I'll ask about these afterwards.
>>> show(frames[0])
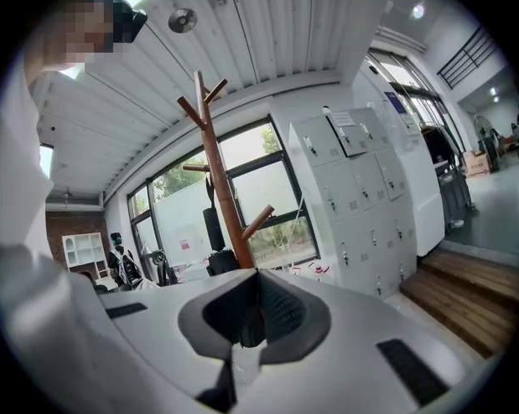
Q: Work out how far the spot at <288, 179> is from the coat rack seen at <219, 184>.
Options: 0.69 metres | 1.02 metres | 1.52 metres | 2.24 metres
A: 1.52 metres
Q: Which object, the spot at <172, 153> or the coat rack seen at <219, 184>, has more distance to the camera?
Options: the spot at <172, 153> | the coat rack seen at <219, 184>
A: the spot at <172, 153>
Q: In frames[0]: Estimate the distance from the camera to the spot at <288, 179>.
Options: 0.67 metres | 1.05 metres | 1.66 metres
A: 1.66 metres
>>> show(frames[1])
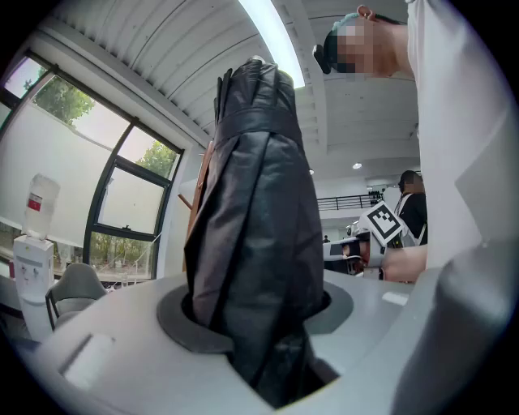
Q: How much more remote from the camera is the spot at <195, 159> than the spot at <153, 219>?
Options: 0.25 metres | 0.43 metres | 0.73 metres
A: 0.43 metres
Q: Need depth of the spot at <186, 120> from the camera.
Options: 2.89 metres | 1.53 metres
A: 1.53 metres
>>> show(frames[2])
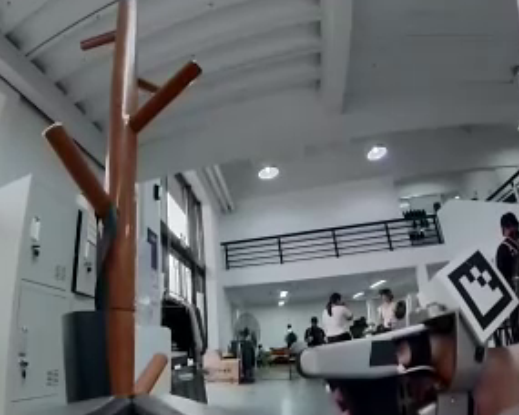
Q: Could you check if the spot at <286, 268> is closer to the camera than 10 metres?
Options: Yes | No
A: Yes
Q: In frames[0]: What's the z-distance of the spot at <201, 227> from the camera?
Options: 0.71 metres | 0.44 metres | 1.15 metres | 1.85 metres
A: 1.85 metres
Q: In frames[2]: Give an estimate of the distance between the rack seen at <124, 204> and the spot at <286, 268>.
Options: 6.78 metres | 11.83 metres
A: 6.78 metres
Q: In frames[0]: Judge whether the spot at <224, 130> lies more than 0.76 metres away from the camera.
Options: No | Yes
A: Yes
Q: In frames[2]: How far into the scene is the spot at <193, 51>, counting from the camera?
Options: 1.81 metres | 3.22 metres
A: 1.81 metres
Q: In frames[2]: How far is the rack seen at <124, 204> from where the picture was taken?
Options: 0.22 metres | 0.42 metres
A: 0.22 metres
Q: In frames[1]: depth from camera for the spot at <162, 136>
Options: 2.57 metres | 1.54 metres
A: 1.54 metres
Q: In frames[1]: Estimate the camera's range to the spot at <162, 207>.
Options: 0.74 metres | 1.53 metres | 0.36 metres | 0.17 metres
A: 1.53 metres
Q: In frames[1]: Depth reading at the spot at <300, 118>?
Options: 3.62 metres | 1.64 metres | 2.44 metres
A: 1.64 metres
